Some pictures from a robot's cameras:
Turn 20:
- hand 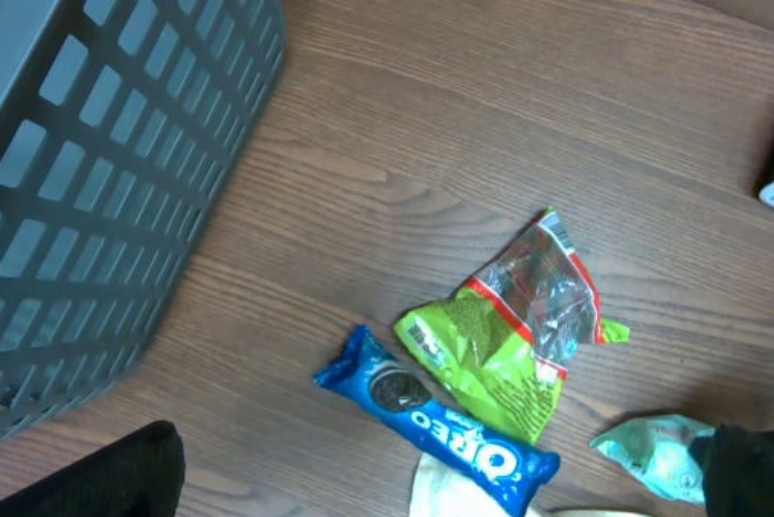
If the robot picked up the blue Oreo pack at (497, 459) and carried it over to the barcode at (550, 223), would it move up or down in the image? Up
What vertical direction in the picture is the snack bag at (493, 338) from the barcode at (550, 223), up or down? Down
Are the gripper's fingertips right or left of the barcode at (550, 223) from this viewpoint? Left
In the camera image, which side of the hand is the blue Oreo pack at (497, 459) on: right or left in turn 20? Right
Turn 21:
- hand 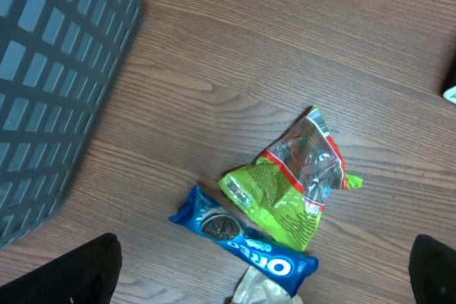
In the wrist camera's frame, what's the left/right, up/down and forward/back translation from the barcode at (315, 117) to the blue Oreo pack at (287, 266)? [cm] 3.7 centimetres left; 18.7 centimetres down; 1.4 centimetres back
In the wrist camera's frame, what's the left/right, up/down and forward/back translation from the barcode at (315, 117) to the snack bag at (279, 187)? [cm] 4.7 centimetres left; 8.8 centimetres down; 1.0 centimetres back
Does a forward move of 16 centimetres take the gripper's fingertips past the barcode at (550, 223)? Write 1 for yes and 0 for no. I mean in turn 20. 0
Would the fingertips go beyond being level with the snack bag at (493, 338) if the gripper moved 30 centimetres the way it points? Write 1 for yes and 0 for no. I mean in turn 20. 1
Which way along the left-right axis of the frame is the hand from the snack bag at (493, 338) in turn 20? Left
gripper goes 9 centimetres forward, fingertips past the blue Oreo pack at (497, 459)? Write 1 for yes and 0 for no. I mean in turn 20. 0
